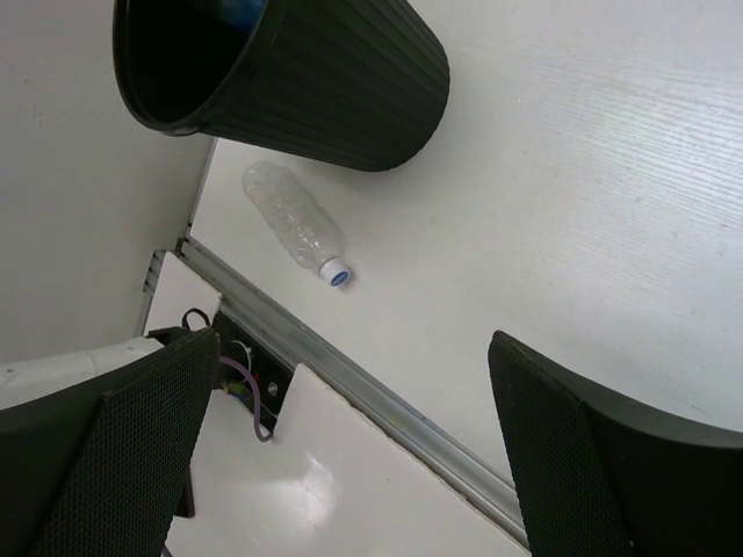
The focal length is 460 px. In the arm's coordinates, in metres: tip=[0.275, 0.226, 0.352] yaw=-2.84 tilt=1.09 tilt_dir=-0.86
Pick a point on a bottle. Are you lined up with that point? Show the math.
Bottle: pixel (305, 229)
Where the gripper would land if lowered straight down: (586, 323)
Gap right in the picture: about -0.318 m
Gap up in the picture: about 0.113 m
Picture right, in the arm's axes = (cos(yaw), sin(yaw)) = (cos(-2.84), sin(-2.84)) = (-0.955, -0.297)
Picture up, in the arm's axes = (-sin(yaw), cos(yaw)) = (0.297, -0.955)
Move = gap right * picture right + gap up * picture up = -0.318 * (-0.955, -0.297) + 0.113 * (0.297, -0.955) = (0.337, -0.013) m
New position = tip + move = (0.275, 0.226) + (0.337, -0.013) = (0.612, 0.213) m
Distance to move = sqrt(0.337^2 + (-0.013)^2) = 0.337 m
Lined up (within 0.02 m)? 0.337 >= 0.02, so no
